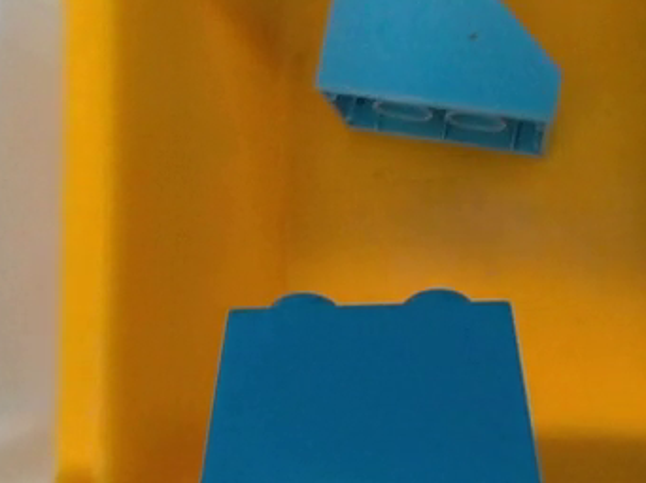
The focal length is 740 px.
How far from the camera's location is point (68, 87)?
0.112 metres

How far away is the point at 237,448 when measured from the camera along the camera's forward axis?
75mm

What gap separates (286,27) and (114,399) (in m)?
0.104

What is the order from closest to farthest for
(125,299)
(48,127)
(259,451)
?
(259,451), (125,299), (48,127)

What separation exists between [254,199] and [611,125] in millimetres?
81

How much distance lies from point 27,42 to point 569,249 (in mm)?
116

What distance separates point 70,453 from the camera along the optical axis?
106 millimetres

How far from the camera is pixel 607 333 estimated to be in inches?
6.33

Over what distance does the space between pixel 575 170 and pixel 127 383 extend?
10.9 centimetres

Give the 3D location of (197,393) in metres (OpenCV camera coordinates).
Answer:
(-0.022, 0.027, 0.130)

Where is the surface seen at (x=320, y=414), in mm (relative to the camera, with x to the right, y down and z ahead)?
(0, 18, 77)

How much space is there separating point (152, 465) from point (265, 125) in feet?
0.267

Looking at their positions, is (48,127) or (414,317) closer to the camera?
(414,317)

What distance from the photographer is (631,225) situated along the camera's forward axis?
161 millimetres

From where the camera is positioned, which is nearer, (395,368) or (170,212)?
(395,368)

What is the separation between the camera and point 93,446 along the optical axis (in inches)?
4.17

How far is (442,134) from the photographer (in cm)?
16.7

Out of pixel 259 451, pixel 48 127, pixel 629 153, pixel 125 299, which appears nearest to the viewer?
pixel 259 451

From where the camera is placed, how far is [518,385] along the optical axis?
77 millimetres

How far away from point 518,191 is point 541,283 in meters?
0.022

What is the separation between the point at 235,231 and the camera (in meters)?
0.149

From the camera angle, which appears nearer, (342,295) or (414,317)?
(414,317)

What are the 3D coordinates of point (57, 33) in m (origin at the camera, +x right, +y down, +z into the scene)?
(-0.046, -0.036, 0.132)
